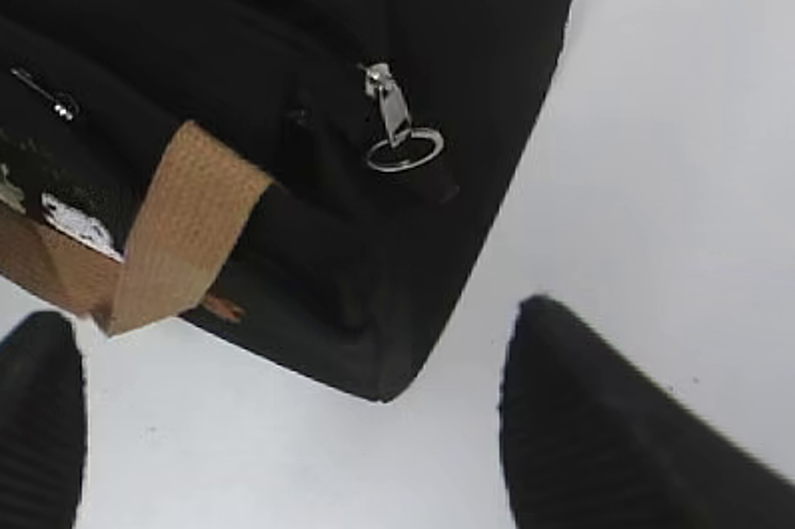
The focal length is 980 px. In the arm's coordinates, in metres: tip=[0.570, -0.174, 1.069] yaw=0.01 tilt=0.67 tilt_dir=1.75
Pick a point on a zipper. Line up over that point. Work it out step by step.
Zipper: pixel (394, 120)
Spot straight below the gripper: (373, 400)
Gap right in the picture ~ 0.013 m
Gap up in the picture ~ 0.071 m
Picture right, in the arm's axes = (cos(yaw), sin(yaw)) = (cos(0.01), sin(0.01)) = (1.000, 0.010)
Picture up, in the arm's axes = (-sin(yaw), cos(yaw)) = (-0.010, 1.000)
Move = gap right * picture right + gap up * picture up = 0.013 * (1.000, 0.010) + 0.071 * (-0.010, 1.000) = (0.012, 0.071) m
New position = tip + move = (0.570, -0.174) + (0.012, 0.071) = (0.582, -0.103) m
Distance to move = sqrt(0.012**2 + 0.071**2) = 0.072 m
Already lined up (within 0.02 m)? 0.072 >= 0.02, so no
